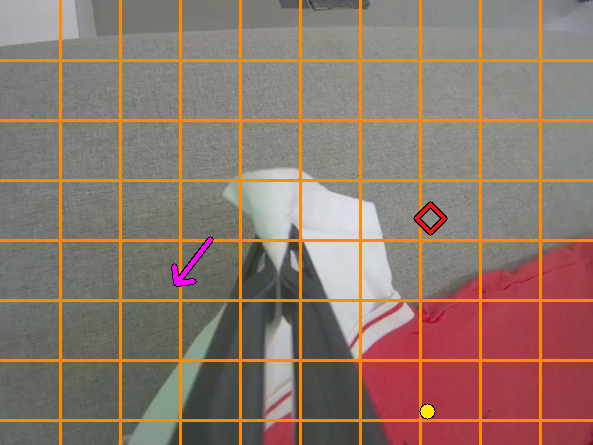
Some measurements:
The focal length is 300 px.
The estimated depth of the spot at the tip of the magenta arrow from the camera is 0.162 meters.
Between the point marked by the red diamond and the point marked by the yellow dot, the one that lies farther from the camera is the point marked by the red diamond.
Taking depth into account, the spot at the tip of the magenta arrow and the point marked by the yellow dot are 0.172 meters apart.
